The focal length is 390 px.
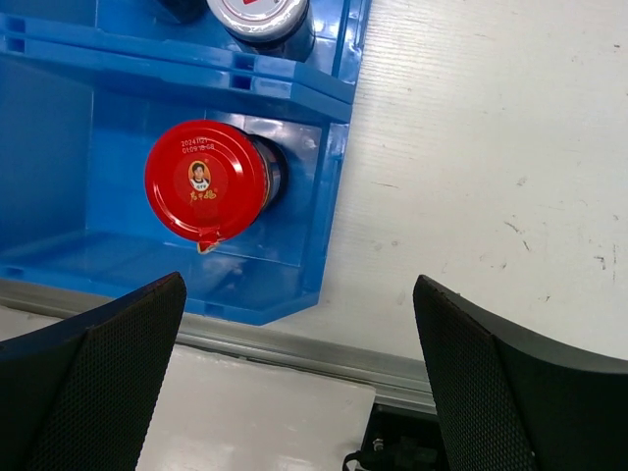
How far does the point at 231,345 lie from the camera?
376 millimetres

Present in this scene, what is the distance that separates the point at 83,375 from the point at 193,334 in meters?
0.301

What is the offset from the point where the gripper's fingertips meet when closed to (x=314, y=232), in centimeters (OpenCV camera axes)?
(0.6, -2.4, 14.4)

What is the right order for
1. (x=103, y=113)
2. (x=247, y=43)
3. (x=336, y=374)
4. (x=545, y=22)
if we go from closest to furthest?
1. (x=247, y=43)
2. (x=545, y=22)
3. (x=103, y=113)
4. (x=336, y=374)

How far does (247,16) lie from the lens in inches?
8.73

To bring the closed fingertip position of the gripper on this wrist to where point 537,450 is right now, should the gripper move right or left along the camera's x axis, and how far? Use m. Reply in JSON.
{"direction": "right", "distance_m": 0.047}

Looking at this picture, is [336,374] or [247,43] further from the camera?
[336,374]

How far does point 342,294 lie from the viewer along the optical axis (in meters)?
0.358

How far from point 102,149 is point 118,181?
30 millimetres

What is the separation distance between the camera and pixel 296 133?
0.327 m

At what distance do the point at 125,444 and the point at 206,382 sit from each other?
11.48 inches

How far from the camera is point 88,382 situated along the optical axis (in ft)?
0.292

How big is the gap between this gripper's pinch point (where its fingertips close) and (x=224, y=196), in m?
0.080

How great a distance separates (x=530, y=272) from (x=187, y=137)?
0.308m

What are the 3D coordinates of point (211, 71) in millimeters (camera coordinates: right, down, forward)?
(-59, -97, 218)

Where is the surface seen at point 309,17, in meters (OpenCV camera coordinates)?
(-0.003, -0.155, 0.264)

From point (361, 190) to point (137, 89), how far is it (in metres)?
0.194

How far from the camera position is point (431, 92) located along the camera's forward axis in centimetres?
31.8

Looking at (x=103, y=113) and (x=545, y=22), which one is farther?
(x=103, y=113)

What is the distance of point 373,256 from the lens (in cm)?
34.9

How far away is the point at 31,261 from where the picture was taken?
0.264 meters

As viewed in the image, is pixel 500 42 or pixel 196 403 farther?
pixel 196 403

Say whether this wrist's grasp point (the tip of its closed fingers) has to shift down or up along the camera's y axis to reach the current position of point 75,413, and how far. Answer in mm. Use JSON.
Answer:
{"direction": "down", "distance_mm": 21}

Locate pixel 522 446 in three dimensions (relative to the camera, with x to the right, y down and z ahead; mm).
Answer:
(39, 39, 72)

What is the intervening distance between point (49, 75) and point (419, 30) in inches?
11.18

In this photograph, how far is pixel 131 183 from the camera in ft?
1.133

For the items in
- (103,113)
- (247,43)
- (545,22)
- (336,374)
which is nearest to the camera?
(247,43)
